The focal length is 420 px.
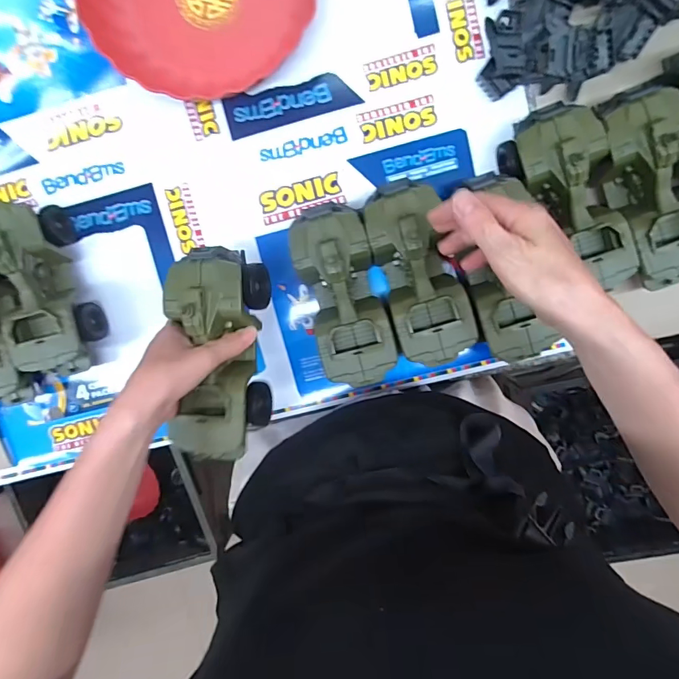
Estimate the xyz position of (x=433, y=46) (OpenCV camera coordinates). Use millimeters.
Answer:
(100, -311, 450)

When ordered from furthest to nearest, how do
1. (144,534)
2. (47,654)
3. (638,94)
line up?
(144,534) → (638,94) → (47,654)

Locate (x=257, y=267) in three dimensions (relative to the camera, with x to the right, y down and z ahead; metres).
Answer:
(-0.078, -0.068, 0.400)

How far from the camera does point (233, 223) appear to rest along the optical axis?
490 mm

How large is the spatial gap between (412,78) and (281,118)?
0.487ft

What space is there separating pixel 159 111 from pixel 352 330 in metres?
0.324

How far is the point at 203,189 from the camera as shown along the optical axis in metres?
0.486

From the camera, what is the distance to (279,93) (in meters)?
0.463

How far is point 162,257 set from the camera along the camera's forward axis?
1.640 ft

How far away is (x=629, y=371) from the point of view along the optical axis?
0.891 ft

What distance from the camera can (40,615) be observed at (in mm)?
271

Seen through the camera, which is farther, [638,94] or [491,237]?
[638,94]

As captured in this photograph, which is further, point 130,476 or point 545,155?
point 545,155

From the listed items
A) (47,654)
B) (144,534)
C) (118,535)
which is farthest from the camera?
(144,534)

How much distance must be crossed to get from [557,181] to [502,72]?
123mm

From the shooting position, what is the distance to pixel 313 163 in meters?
0.472

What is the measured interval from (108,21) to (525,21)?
423mm

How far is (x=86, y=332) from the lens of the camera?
0.467 m

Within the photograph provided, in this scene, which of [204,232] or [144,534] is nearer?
[204,232]

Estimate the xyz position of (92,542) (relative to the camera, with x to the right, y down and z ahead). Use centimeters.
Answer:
(-17.4, 14.3, 29.8)

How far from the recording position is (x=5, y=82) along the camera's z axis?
47.5cm

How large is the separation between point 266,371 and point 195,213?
0.201 m

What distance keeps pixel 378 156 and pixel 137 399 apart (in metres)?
0.349
